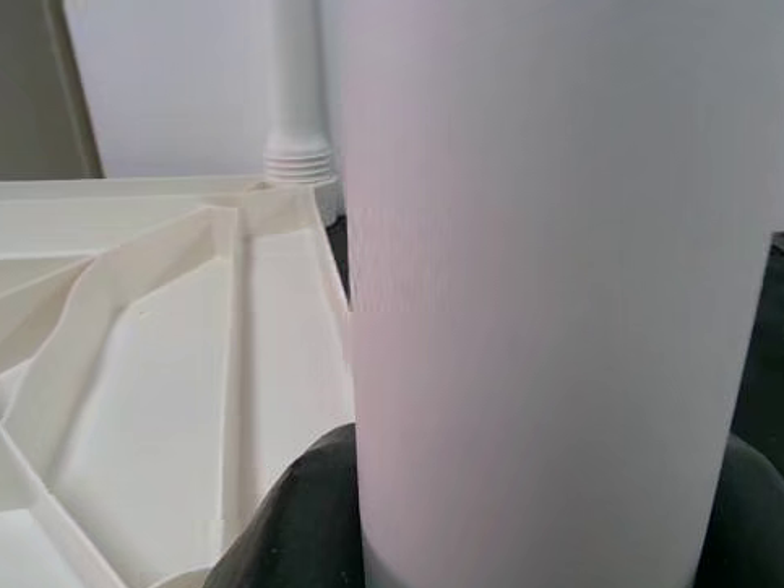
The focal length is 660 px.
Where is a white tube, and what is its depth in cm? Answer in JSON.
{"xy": [565, 163], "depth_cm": 4.9}
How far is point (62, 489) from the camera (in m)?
0.200
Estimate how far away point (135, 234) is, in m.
0.376
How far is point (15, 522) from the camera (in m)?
0.196
